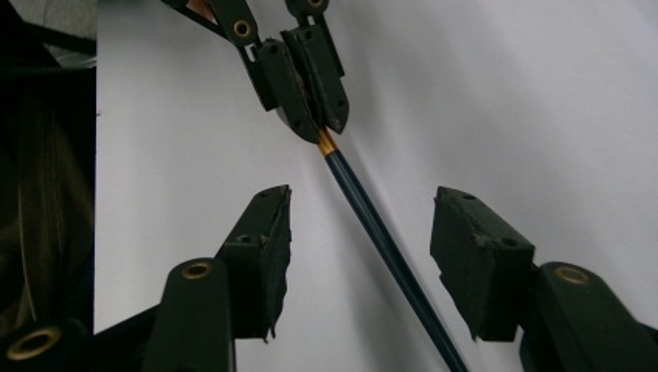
How much distance separates the camera from point (180, 62) (metres)? 0.204 meters.
Estimate the distance between the camera and point (506, 61). Report lengths in metres. 0.171 meters.
Work out how far point (329, 59) is from the camera's viewpoint. Report lengths in metres. 0.123 meters.
Depth of point (635, 107) from the viewer (metres)? 0.152 meters.
Let me know the depth of point (121, 81). Report lengths in metres. 0.205 meters.
Camera distance of point (362, 41) (metres)? 0.190 meters.
